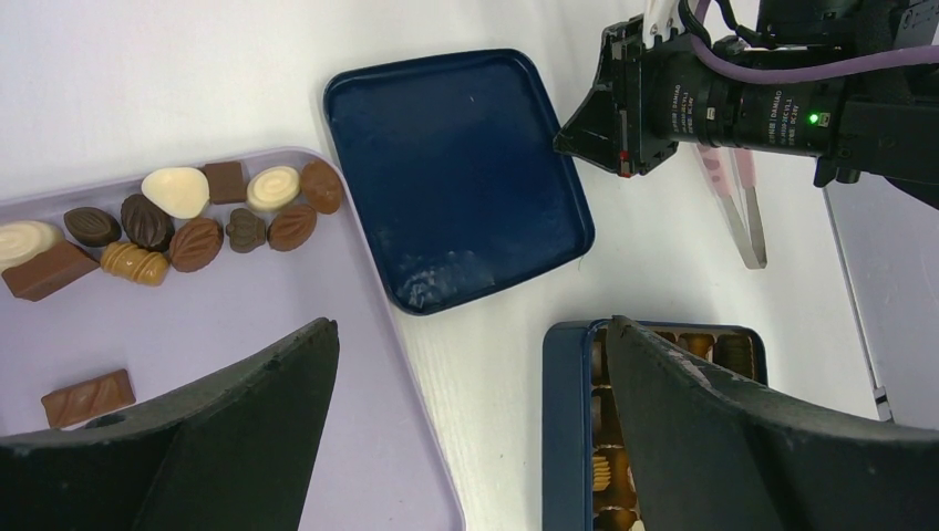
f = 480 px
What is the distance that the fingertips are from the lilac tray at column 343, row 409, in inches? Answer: I estimate 8.0 inches.
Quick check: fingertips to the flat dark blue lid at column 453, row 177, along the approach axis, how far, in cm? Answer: About 21.1 centimeters along the axis.
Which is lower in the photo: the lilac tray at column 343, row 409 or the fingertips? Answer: The lilac tray at column 343, row 409 is lower in the photo.
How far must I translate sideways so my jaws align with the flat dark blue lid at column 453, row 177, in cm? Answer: Around 1.5 centimeters to the left.
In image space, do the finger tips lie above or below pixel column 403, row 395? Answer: In the picture, the finger tips are above pixel column 403, row 395.
